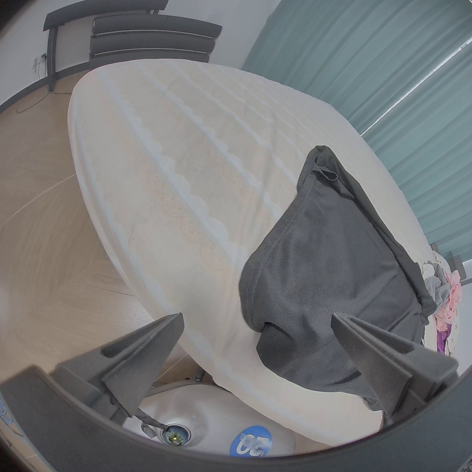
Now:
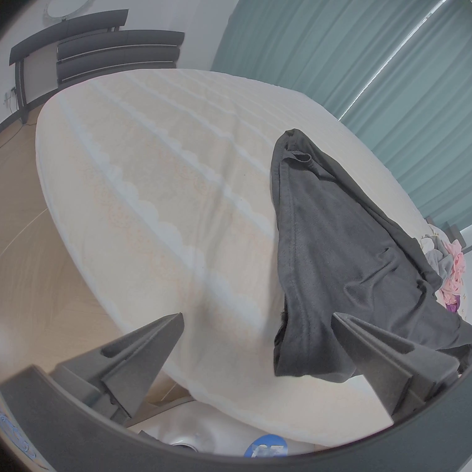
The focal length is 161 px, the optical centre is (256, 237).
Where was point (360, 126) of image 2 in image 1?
[381, 144]
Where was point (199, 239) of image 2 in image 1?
[242, 237]
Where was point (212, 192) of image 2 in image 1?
[254, 197]
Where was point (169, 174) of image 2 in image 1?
[218, 174]
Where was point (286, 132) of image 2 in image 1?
[316, 147]
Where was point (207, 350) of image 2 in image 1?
[241, 332]
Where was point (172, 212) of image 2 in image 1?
[221, 211]
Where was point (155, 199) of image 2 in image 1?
[206, 196]
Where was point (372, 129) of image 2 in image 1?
[392, 149]
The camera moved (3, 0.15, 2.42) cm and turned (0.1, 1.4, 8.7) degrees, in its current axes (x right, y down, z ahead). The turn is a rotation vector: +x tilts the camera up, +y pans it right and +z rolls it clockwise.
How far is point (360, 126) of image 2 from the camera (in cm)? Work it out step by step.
Match in image 1: (381, 144)
Lens distortion: too large to triangulate
Depth by eye ≈ 108.1 cm
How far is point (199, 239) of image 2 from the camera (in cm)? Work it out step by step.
Match in image 1: (242, 237)
Lens distortion: small
Corrected for the turn = (242, 237) rotated by (-0.1, -1.4, -8.7) degrees = (238, 240)
Parallax in x = 238 - 199 = 39 px
Pixels from centre = 238 - 256 = -18 px
Depth = (focal length × move right - pixels from centre × move ahead) / parallax = (161 × 3 - (-18) × 2.42) / 39 = (483 - (-43.56)) / 39 = 526.56 / 39 = 13.5 cm
